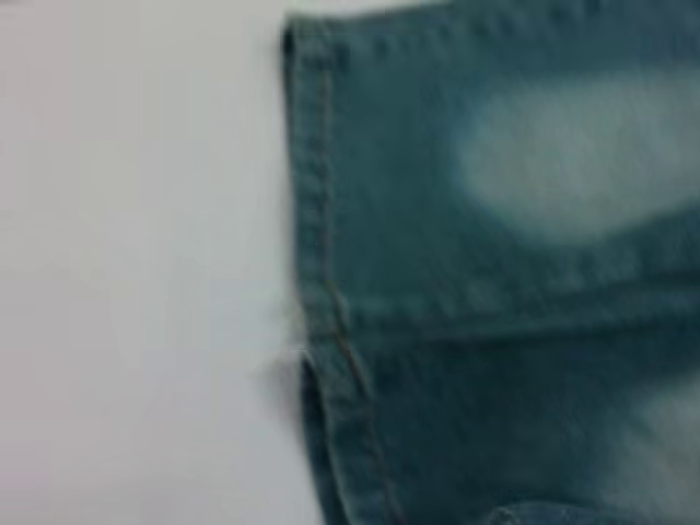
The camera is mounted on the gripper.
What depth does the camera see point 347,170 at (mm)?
Estimated at 352 mm.

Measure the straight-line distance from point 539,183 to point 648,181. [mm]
My estimate is 54 mm.

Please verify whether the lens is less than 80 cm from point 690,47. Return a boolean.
True

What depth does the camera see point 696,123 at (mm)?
Maybe 356 mm.

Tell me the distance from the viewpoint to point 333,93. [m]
That's 0.377 m.

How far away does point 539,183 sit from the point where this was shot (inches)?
It's 13.5 in away.

